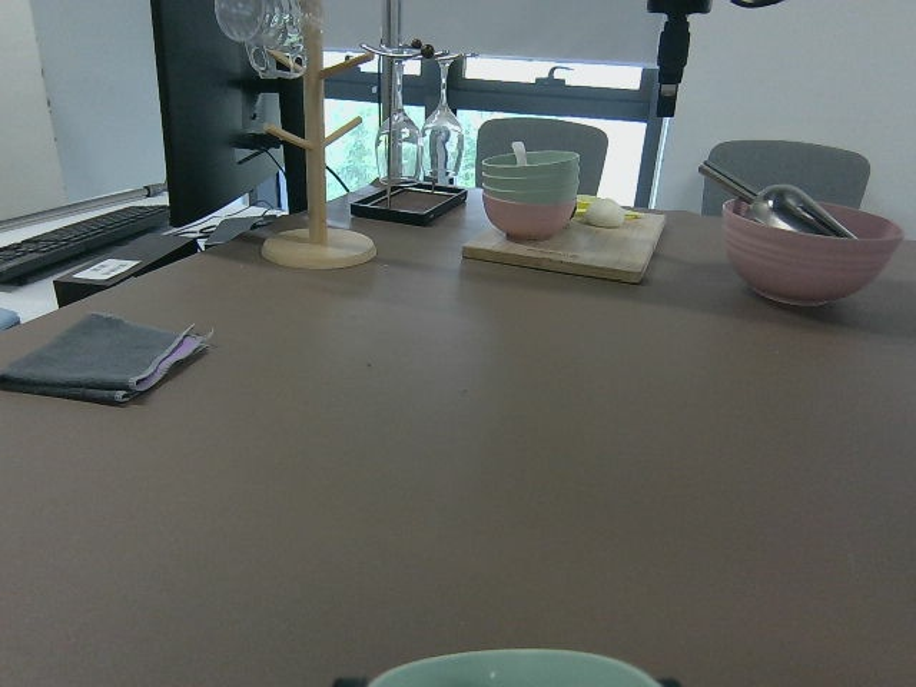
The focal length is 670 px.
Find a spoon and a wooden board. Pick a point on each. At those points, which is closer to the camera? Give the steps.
Spoon: pixel (780, 206), depth ≈ 77.9 cm
Wooden board: pixel (590, 251), depth ≈ 88.9 cm
Comparison: 77.9 < 88.9
Closer to the camera: spoon
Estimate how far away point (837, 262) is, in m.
0.700
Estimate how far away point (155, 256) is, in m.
0.947
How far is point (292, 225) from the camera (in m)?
0.980
